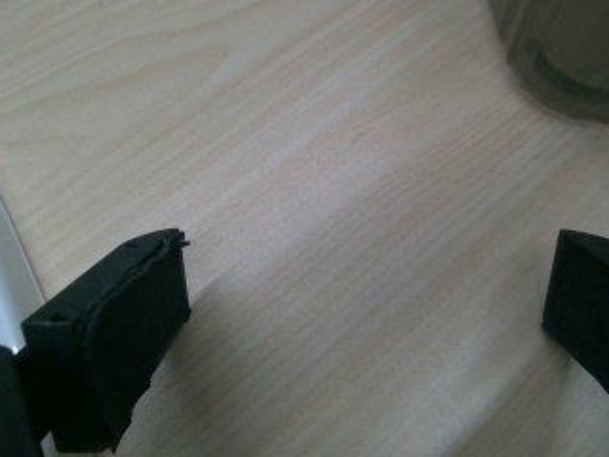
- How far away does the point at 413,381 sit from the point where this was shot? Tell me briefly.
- Maybe 9.5 cm.
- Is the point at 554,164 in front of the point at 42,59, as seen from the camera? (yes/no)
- yes
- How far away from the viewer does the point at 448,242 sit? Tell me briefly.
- 11.0 cm.
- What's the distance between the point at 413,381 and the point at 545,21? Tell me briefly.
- About 13.5 cm.
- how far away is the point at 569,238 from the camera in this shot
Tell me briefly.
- It's roughly 7.9 cm from the lens.
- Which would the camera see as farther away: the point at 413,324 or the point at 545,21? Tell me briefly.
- The point at 545,21 is deeper.
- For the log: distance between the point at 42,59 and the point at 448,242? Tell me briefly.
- ~14.9 cm
